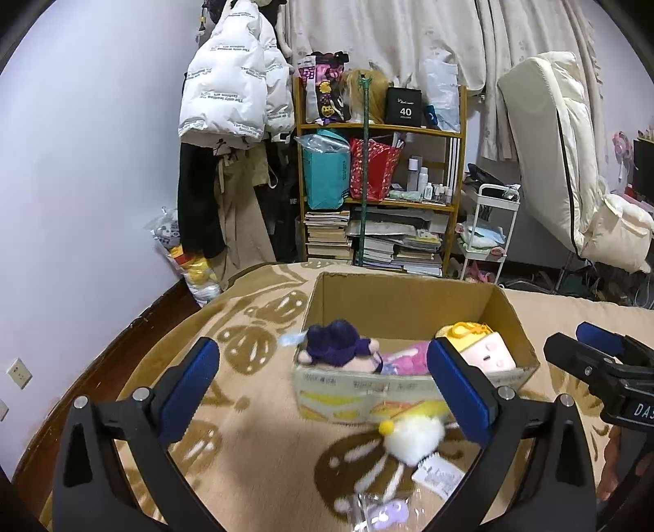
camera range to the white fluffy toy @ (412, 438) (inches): 7.3
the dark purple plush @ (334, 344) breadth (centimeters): 4.5
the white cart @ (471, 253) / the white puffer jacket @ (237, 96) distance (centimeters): 100.4
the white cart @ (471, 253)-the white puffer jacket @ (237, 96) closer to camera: white puffer jacket
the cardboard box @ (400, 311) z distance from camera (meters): 0.321
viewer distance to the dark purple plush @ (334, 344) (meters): 0.188
